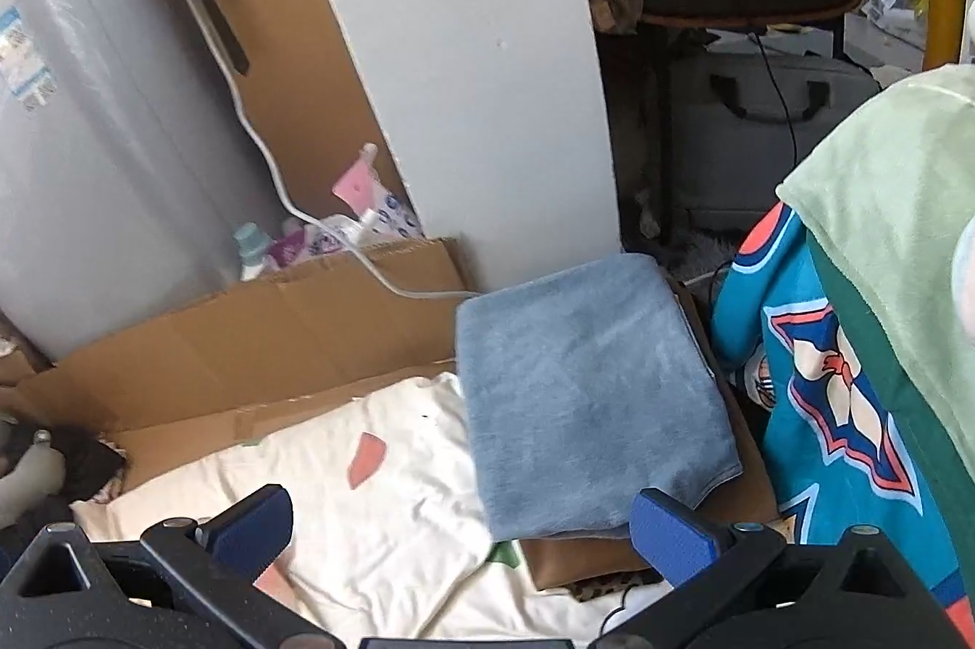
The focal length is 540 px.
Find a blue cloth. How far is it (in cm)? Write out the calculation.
Pixel: (591, 391)
Edge pixels: (470, 440), (709, 367)
Apparent span = √((709 - 470)² + (440 - 367)²) = 250 px
True span ≈ 24.8 cm
Depth = focal length × true span / apparent span = 540 × 24.8 / 250 = 53.6 cm
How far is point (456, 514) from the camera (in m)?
0.62
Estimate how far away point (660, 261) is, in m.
0.81
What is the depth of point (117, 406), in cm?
84.8
